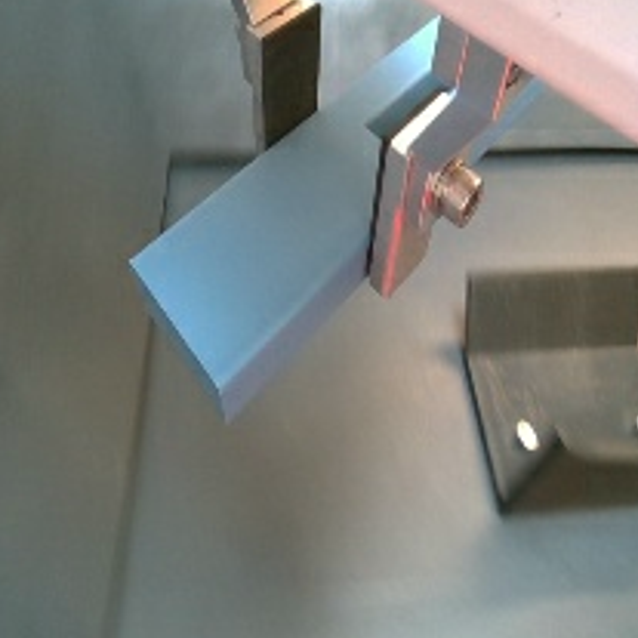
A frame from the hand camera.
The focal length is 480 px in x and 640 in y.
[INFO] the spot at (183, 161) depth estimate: 38.3 centimeters
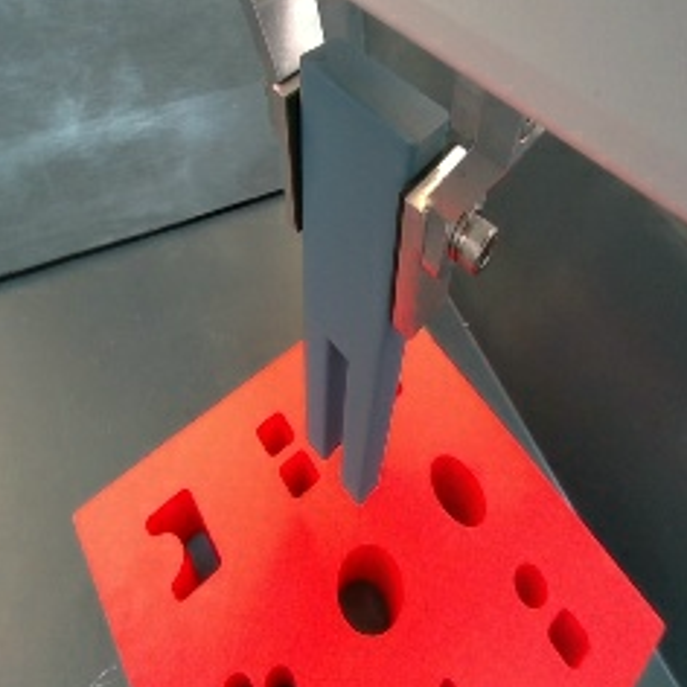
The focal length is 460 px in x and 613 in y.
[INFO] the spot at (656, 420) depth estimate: 27.2 centimeters
